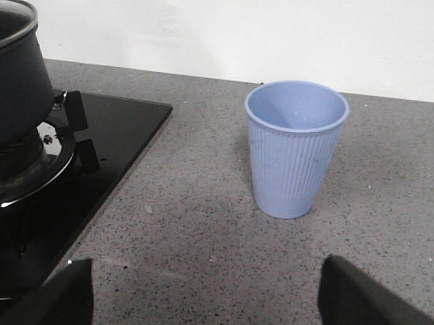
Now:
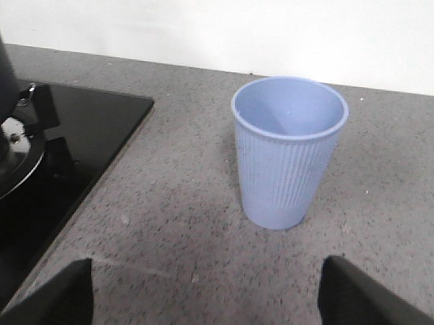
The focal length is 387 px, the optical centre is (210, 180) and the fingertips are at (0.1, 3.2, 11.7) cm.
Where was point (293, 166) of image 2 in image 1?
[300, 158]
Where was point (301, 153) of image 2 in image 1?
[307, 145]
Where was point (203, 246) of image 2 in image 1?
[220, 232]
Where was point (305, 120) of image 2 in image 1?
[311, 118]
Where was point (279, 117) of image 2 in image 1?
[288, 116]
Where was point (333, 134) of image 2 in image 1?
[336, 128]
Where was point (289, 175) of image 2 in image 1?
[296, 166]
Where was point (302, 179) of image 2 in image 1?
[308, 170]
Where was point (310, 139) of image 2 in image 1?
[315, 132]
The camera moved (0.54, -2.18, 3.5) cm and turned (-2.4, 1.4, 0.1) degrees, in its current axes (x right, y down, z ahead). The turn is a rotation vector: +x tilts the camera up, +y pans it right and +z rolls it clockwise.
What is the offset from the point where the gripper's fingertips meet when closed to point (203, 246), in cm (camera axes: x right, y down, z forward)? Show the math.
Same point in image 1: (220, 232)
Lens distortion: small
Corrected for the turn = (220, 232) rotated by (2.4, -1.4, -0.1) degrees = (211, 216)
Disparity in y = 216 - 246 = -30 px
Pixels from centre = 216 - 180 = 36 px
Depth = (focal length · move down - pixels from centre · move ahead) / disparity = (387 · (-2.18) - 36 · 3.5) / (-30) = (-843.66 - 126) / (-30) = -969.66 / (-30) = 32.3 cm
Right of the camera = (x - centre x) · depth / focal length = (203 - 210) · 32.3 / 387 = -0.6 cm
Down from the camera = (y - centre y) · depth / focal length = (246 - 180) · 32.3 / 387 = 5.5 cm
From the fingertips = (right, down, depth) - fingertips = (-0.6, 5.5, 32.3) - (0.1, 3.2, 11.7) = (-0.7, 2.3, 20.6) cm
Between the fingers? no
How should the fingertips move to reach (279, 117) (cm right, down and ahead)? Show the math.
Same point in image 1: (288, 116)
Lens distortion: small
Corrected for the turn = (288, 116) rotated by (2.4, -1.4, -0.1) degrees = (279, 99)
Disparity in y = 99 - 117 = -18 px
Pixels from centre = 99 - 180 = -81 px
Depth = (focal length · move down - pixels from centre · move ahead) / disparity = (387 · (-2.18) - (-81) · 3.5) / (-18) = (-843.66 - (-283.5)) / (-18) = -560.16 / (-18) = 31.1 cm
Right of the camera = (x - centre x) · depth / focal length = (279 - 210) · 31.1 / 387 = 5.5 cm
Down from the camera = (y - centre y) · depth / focal length = (117 - 180) · 31.1 / 387 = -5.1 cm
From the fingertips = (right, down, depth) - fingertips = (5.5, -5.1, 31.1) - (0.1, 3.2, 11.7) = (5.4, -8.3, 19.4) cm
Between the fingers? no
